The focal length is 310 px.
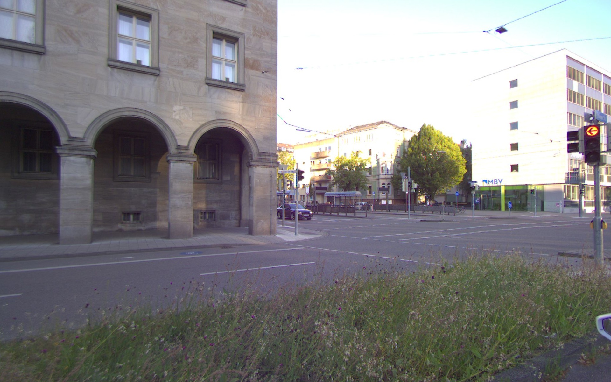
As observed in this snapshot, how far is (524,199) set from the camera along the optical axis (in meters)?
49.0

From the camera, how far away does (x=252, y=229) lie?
14.7m

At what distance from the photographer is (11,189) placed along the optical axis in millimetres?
13059

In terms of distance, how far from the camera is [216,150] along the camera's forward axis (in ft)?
57.5

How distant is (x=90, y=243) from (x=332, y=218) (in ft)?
62.4

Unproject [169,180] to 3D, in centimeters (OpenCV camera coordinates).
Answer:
(-572, -52, 1292)

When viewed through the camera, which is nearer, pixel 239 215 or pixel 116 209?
pixel 116 209

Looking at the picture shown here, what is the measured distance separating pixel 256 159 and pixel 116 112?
5.82 m

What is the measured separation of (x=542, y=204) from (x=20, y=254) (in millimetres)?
57755

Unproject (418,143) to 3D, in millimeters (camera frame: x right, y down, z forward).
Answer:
(20027, -8606, 56403)

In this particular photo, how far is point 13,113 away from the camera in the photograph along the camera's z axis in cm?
1312

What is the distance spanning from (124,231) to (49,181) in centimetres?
372

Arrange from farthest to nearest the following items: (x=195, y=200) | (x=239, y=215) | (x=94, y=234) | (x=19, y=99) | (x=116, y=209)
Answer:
1. (x=239, y=215)
2. (x=195, y=200)
3. (x=116, y=209)
4. (x=94, y=234)
5. (x=19, y=99)

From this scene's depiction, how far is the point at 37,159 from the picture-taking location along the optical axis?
13.7m

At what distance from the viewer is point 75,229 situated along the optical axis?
11350mm

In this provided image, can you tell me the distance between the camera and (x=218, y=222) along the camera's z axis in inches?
682

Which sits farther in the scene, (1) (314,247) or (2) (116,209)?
(2) (116,209)

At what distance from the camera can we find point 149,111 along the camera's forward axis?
41.3 feet

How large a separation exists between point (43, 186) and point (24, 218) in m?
1.44

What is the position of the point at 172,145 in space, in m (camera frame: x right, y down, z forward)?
(-5.61, -1.92, 12.98)

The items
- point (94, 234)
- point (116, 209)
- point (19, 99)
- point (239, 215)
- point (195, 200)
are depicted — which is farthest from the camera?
point (239, 215)

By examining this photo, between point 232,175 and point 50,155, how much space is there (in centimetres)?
814
